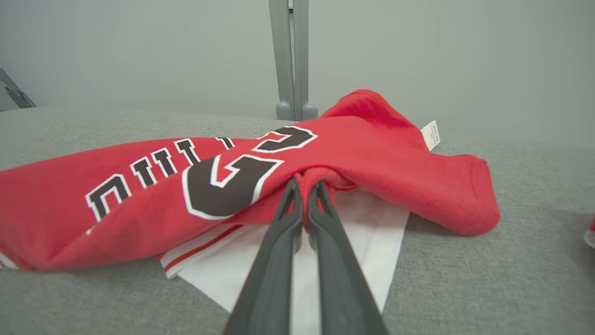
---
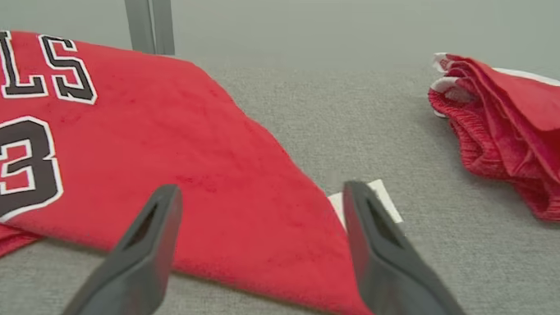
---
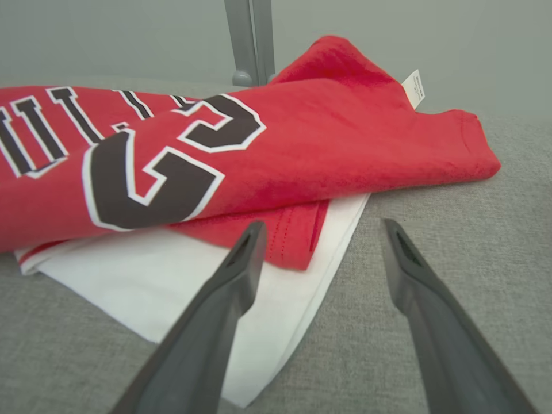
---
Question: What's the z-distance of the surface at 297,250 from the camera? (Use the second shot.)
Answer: 19.3 cm

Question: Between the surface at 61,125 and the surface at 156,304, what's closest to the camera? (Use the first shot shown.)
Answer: the surface at 156,304

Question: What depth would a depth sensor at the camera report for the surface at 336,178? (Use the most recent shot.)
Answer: 15.4 cm

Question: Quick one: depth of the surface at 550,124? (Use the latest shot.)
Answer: 23.7 cm

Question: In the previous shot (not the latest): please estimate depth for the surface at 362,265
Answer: 8.9 cm

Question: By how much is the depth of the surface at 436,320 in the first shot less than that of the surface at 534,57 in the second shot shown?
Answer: 60.9 cm

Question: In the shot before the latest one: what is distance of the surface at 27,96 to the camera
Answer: 24.3 cm

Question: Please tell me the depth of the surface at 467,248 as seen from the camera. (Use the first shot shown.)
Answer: 17.0 cm

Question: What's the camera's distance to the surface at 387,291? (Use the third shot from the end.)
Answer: 14.8 cm

